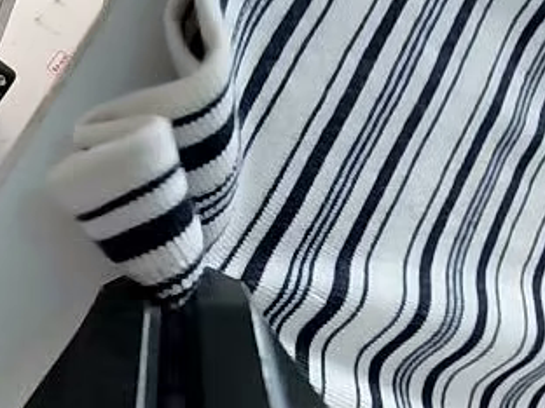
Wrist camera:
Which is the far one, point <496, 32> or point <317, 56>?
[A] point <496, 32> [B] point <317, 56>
[A] point <496, 32>
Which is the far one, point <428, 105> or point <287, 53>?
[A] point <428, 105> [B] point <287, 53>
[A] point <428, 105>
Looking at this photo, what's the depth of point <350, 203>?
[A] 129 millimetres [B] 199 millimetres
[A] 129 millimetres
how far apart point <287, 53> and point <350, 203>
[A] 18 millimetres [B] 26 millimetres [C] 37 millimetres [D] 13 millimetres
[C] 37 millimetres
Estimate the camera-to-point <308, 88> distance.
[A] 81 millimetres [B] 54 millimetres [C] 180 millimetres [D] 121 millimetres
[D] 121 millimetres
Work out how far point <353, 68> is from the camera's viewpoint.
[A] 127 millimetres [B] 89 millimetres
[A] 127 millimetres
